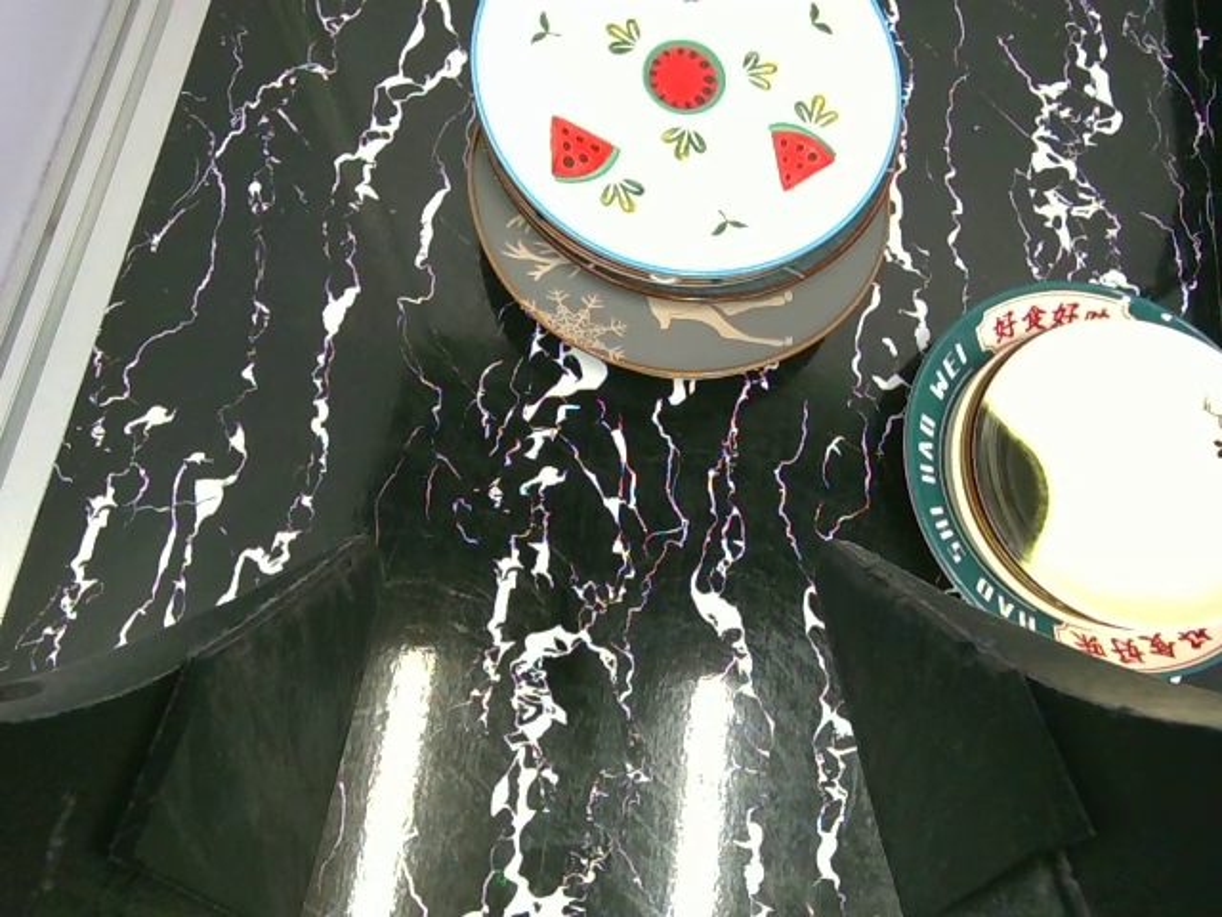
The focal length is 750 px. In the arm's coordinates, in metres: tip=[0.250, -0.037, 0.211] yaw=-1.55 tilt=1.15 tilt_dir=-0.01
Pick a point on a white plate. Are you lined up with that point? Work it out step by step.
White plate: pixel (680, 191)
Spot straight below the gripper: (572, 630)
Gap right in the image ≈ 0.044 m
Gap up in the image ≈ 0.199 m
Image right, in the arm's axes = (cos(yaw), sin(yaw)) = (cos(-1.55), sin(-1.55)) = (0.021, -1.000)
Image up, in the arm's axes = (-sin(yaw), cos(yaw)) = (1.000, 0.021)
Move = gap right × image right + gap up × image up = 0.044 × (0.021, -1.000) + 0.199 × (1.000, 0.021) = (0.200, -0.040) m
Goal = tip + move = (0.250, -0.037) + (0.200, -0.040) = (0.450, -0.077) m
Length of the move = √(0.200² + (-0.040)²) = 0.204 m
Lined up (within 0.02 m)? 0.204 ≥ 0.02, so no
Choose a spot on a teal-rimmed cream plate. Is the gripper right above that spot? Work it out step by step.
Teal-rimmed cream plate: pixel (951, 383)
Spot straight below the gripper: (572, 630)
Gap right in the image ≈ 0.187 m
Gap up in the image ≈ 0.123 m
Image right, in the arm's axes = (cos(yaw), sin(yaw)) = (cos(-1.55), sin(-1.55)) = (0.021, -1.000)
Image up, in the arm's axes = (-sin(yaw), cos(yaw)) = (1.000, 0.021)
Move = gap right × image right + gap up × image up = 0.187 × (0.021, -1.000) + 0.123 × (1.000, 0.021) = (0.127, -0.184) m
Goal = tip + move = (0.250, -0.037) + (0.127, -0.184) = (0.377, -0.221) m
Length of the move = √(0.127² + (-0.184)²) = 0.224 m
Lined up (within 0.02 m)? 0.224 ≥ 0.02, so no
